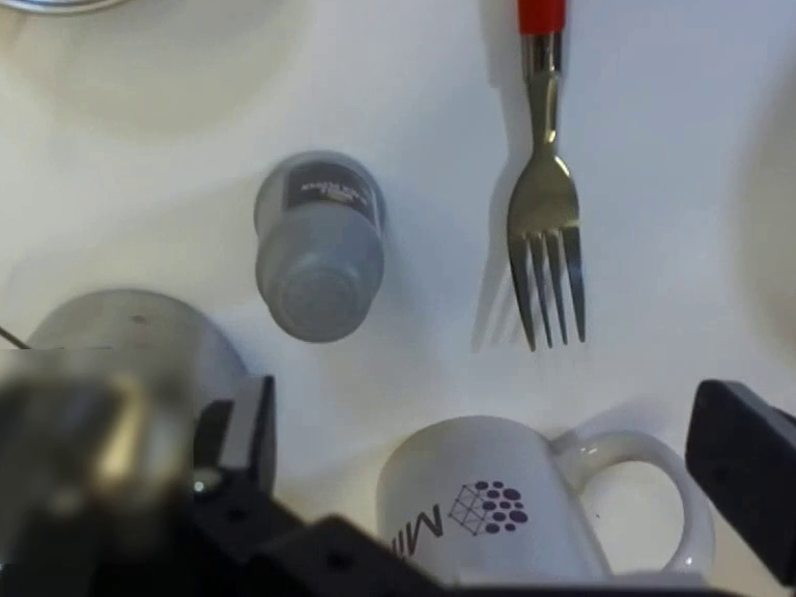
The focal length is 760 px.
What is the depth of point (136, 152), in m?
0.249
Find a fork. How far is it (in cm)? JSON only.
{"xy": [545, 194], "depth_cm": 24.8}
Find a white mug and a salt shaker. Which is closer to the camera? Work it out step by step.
White mug: pixel (492, 505), depth ≈ 23.2 cm
Salt shaker: pixel (319, 240), depth ≈ 19.6 cm
Depths: 19.6 < 23.2
Answer: salt shaker
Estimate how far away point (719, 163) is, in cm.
24.7
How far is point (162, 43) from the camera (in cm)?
23.4
